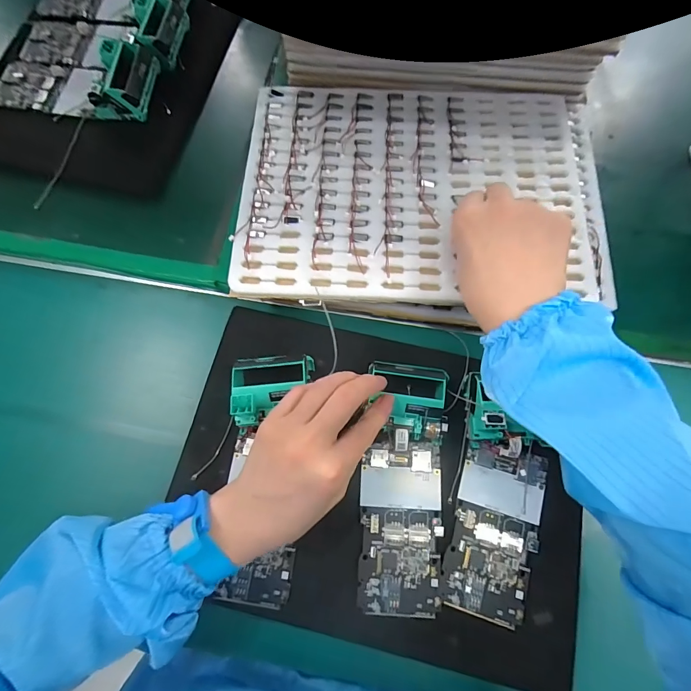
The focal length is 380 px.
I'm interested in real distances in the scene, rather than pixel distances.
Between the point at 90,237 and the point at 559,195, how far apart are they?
45.8 cm

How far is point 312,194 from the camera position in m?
0.346

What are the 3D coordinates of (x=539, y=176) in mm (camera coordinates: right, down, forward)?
(181, -159, 354)

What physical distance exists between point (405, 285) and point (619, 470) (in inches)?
7.68

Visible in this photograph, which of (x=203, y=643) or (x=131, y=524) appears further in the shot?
(x=203, y=643)

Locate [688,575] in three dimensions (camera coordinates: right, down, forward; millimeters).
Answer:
(163, 109, 180)

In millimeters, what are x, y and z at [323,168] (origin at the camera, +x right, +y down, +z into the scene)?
(-21, -166, 356)

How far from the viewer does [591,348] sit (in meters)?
0.211

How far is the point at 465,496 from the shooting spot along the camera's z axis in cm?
31.9

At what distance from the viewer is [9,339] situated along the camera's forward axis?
2.661ft

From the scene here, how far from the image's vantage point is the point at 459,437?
1.080ft

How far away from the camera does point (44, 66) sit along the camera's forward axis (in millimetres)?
406

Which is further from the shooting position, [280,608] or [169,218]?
[169,218]

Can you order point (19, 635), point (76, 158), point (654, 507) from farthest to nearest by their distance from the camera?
1. point (76, 158)
2. point (19, 635)
3. point (654, 507)

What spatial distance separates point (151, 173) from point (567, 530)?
1.693 ft

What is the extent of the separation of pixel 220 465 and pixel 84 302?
809 mm

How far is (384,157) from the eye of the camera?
0.360m

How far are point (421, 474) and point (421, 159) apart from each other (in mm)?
289

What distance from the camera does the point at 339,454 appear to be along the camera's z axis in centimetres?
25.0

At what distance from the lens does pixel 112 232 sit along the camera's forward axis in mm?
389

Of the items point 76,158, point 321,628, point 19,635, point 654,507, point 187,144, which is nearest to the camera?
point 654,507

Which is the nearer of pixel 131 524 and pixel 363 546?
pixel 131 524

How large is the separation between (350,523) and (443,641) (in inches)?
4.30
